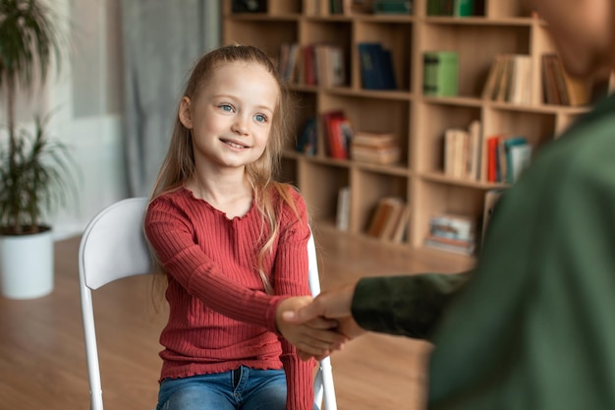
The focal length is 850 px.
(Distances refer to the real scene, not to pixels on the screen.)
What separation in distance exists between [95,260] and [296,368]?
0.46m

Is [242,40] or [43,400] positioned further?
[242,40]

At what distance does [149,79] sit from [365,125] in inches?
49.5

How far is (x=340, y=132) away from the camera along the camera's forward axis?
15.4 feet

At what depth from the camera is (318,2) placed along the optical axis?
15.3 ft

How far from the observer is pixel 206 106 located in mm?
1703

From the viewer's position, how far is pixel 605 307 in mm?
564

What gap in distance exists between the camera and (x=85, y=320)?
63.8 inches

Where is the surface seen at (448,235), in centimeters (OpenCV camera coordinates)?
(74, 16, 441)

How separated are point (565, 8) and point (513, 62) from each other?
3.48 meters

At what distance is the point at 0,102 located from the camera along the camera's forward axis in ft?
13.6

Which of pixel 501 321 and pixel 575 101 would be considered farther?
pixel 575 101

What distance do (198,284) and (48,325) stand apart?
6.56ft

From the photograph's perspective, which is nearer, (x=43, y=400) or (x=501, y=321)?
(x=501, y=321)

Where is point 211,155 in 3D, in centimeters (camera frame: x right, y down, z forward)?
(-19, -10, 171)

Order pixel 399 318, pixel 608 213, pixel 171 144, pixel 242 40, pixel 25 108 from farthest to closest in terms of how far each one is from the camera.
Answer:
1. pixel 242 40
2. pixel 25 108
3. pixel 171 144
4. pixel 399 318
5. pixel 608 213

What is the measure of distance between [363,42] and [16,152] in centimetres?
189

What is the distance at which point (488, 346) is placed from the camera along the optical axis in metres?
0.60

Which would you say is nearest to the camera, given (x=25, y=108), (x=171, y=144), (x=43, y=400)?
(x=171, y=144)

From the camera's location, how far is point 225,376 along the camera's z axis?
1600mm

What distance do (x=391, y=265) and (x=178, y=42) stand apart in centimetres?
184

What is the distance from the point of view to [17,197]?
3.52m

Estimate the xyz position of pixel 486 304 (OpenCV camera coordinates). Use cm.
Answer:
(13, 7, 60)
